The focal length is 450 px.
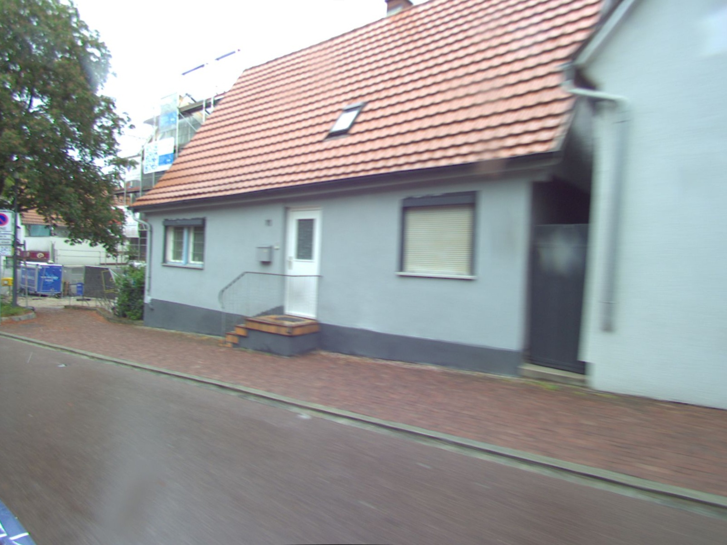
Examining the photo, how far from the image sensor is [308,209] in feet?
27.7

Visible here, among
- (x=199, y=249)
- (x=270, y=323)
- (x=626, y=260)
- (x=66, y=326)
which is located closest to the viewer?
(x=626, y=260)

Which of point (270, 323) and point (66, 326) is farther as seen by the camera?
point (66, 326)

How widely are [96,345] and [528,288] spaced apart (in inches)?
344

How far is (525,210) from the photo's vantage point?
5.88 meters

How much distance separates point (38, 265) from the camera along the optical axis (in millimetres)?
31097

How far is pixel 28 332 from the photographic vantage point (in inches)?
478

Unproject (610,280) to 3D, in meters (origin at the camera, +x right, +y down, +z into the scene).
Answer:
(2.77, 0.09, 5.23)

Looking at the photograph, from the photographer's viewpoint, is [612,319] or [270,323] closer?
[612,319]

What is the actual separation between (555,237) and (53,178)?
15761mm

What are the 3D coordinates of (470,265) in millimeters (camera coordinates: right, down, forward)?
(1477, -88, 6356)

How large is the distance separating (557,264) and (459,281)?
128cm

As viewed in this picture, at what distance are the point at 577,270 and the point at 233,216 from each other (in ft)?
22.6

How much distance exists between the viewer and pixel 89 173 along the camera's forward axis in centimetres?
1681

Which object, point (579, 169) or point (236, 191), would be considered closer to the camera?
point (579, 169)

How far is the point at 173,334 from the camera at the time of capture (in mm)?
10548

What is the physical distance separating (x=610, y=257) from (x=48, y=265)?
3778 cm

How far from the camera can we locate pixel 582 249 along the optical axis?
5605 millimetres

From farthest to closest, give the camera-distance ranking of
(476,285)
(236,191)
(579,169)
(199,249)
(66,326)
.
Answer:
(66,326) → (199,249) → (236,191) → (579,169) → (476,285)

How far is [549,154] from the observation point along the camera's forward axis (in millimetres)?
5478

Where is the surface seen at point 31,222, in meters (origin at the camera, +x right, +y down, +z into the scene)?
(-27.17, -4.00, 35.77)

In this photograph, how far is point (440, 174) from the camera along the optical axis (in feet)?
21.0

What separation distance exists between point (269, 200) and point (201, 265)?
2695mm
